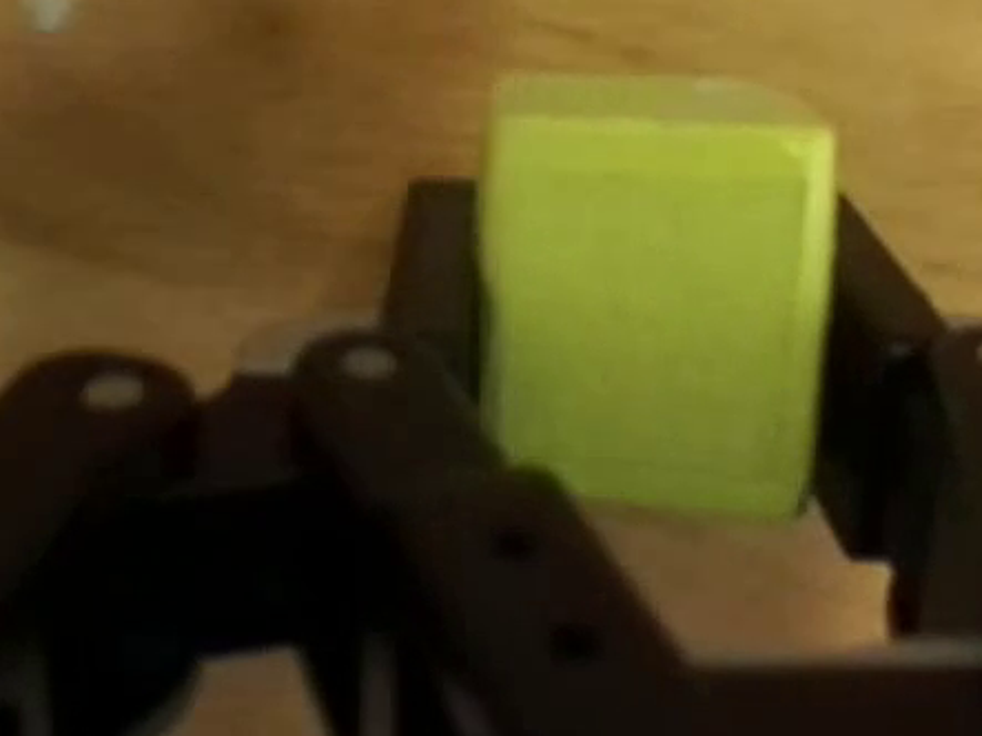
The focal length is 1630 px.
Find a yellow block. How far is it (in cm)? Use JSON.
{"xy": [657, 231], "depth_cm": 14.2}
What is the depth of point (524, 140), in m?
0.142
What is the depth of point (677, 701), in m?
0.083
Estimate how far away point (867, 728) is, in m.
0.092
